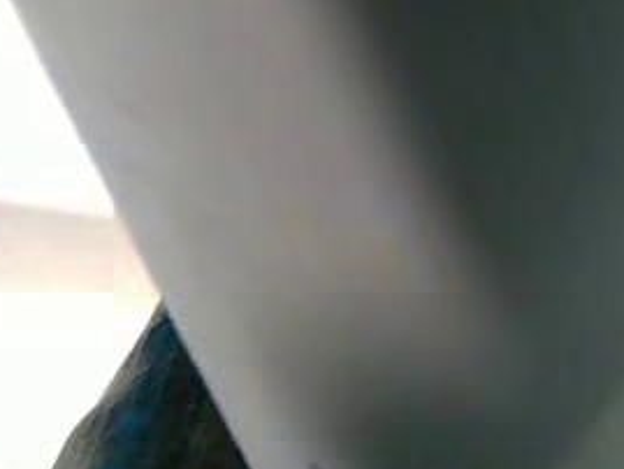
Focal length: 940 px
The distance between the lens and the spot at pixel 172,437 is 6 cm.
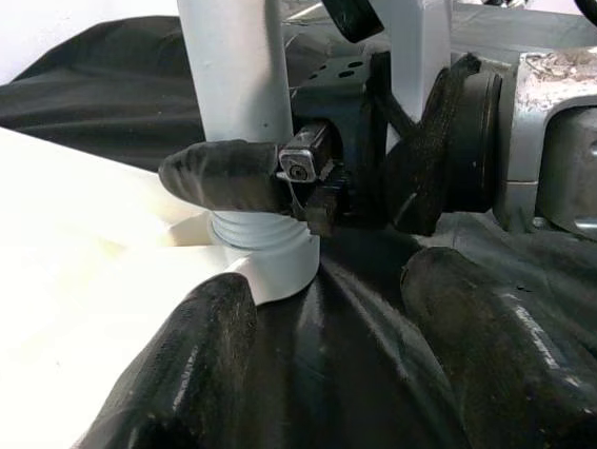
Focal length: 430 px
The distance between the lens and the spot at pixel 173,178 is 16 cm.
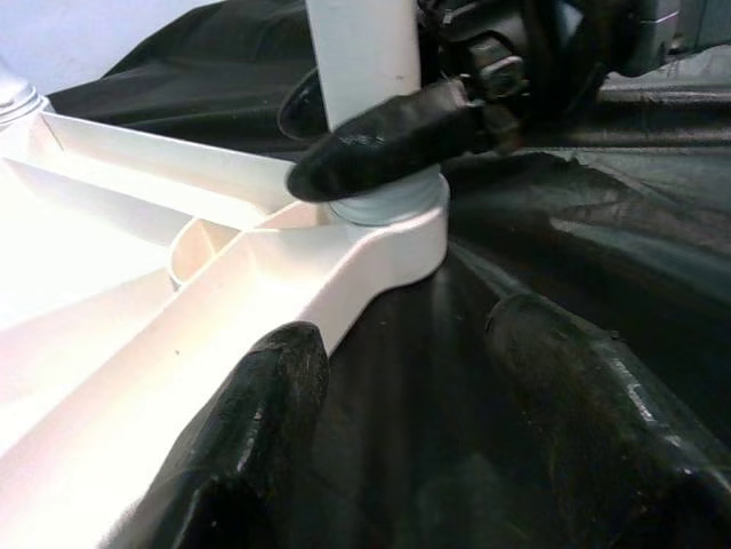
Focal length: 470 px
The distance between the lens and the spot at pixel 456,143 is 15 cm.
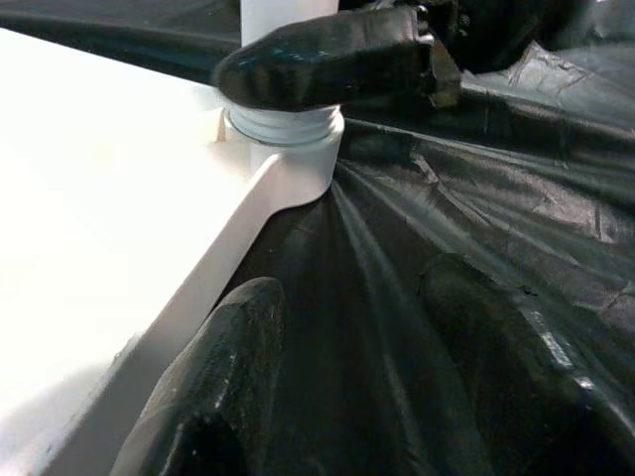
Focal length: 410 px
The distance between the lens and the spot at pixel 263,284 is 9 cm.
